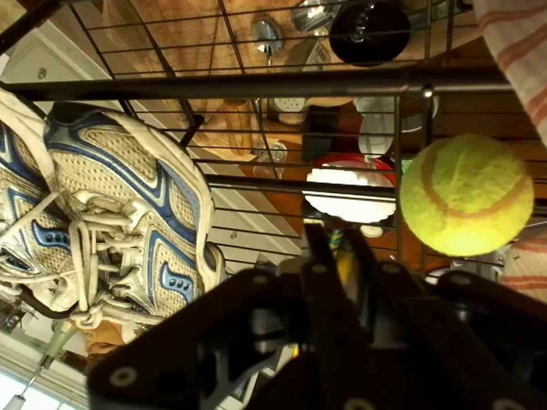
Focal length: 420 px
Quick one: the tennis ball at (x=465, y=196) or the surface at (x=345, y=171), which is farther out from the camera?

The surface at (x=345, y=171).

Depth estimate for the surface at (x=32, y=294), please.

About 16.6 inches.

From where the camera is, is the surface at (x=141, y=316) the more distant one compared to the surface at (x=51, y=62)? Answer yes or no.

No.

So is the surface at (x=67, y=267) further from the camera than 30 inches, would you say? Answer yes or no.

No.

